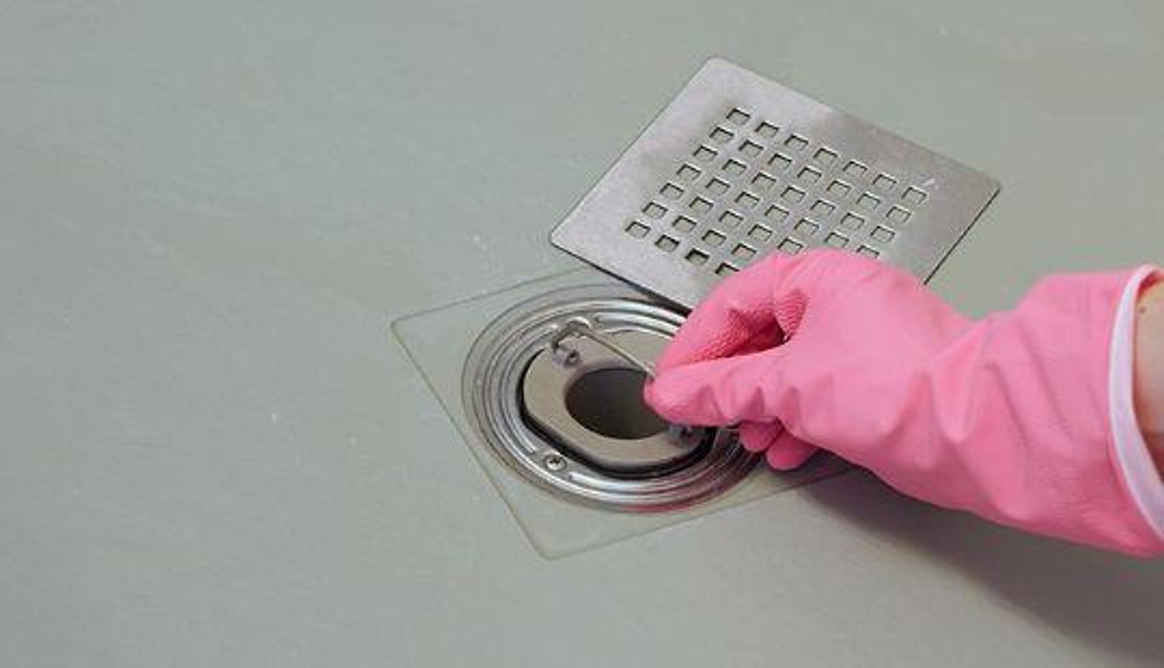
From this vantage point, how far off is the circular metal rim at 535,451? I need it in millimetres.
1002 millimeters
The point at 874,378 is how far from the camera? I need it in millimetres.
957 millimeters
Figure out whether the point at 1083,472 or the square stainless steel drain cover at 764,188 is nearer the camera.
the point at 1083,472
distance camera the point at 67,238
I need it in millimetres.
1066 millimeters
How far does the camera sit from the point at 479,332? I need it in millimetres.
1039 millimeters
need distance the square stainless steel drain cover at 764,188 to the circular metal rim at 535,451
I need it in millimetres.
174 millimeters
